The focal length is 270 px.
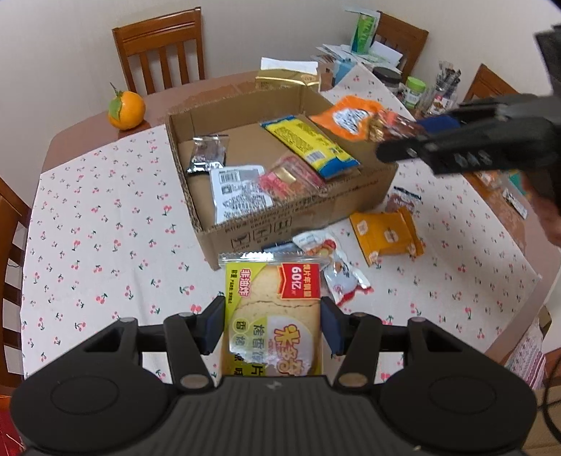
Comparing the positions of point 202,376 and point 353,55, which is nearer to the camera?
point 202,376

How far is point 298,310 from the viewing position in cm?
14.0

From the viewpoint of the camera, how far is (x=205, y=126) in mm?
417

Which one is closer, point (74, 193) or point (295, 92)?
point (74, 193)

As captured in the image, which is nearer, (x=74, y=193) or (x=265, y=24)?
(x=74, y=193)

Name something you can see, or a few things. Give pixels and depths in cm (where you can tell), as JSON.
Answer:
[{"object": "red packet", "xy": [289, 175], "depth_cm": 33.7}, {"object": "dark packet", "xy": [206, 154], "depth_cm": 37.3}, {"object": "orange-yellow pack", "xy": [385, 235], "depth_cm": 30.9}, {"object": "white label packet", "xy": [238, 192], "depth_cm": 33.4}, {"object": "open cardboard box", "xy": [287, 226], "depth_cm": 29.3}, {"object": "clear snack bag", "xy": [334, 262]}]

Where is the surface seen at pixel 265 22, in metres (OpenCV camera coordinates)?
(-0.064, -1.014, 1.042)

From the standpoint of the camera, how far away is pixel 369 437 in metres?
0.040

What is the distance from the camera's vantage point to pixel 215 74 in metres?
1.171

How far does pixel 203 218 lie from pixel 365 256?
0.668 feet

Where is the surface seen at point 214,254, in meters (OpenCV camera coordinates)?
(-0.068, 0.027, 0.270)

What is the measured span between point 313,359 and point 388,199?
0.314 m

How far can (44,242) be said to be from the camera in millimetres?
300

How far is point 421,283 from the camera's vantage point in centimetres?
30.3

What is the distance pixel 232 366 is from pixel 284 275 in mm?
58

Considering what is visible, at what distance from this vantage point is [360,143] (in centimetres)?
36.5

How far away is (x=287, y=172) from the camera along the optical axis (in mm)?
339

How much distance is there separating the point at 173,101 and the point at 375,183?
0.480 metres
